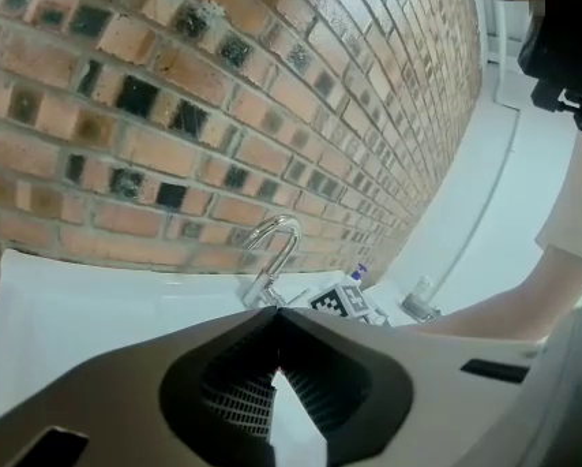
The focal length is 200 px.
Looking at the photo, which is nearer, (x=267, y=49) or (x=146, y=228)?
(x=267, y=49)

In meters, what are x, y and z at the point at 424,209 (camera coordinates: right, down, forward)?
(0.969, -0.149, 1.342)

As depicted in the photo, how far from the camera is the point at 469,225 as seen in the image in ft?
3.92

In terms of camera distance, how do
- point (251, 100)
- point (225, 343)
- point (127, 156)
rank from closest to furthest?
1. point (225, 343)
2. point (127, 156)
3. point (251, 100)

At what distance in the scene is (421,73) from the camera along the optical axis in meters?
0.49

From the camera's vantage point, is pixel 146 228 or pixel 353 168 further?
pixel 353 168

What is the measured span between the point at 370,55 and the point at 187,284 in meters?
0.65

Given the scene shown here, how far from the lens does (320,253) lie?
71.6 cm

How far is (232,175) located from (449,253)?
1556 mm

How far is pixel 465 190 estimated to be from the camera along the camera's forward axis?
3.974 feet

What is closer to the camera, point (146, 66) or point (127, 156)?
point (146, 66)

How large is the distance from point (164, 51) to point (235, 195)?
260 millimetres

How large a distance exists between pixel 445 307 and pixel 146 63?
183.5 cm

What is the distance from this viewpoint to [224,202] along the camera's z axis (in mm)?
366

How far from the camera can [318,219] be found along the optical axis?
1.907 ft

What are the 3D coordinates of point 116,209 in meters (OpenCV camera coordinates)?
(-0.266, -0.028, 0.254)

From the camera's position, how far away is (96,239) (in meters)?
0.26

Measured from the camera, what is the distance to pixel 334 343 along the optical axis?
0.07 meters

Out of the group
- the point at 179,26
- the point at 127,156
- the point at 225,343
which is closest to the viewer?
the point at 225,343

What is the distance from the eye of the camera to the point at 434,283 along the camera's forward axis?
131.9cm

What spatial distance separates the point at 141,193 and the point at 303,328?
308 mm

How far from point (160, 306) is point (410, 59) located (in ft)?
2.92

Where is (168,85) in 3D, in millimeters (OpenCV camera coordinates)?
(-162, -189, 200)
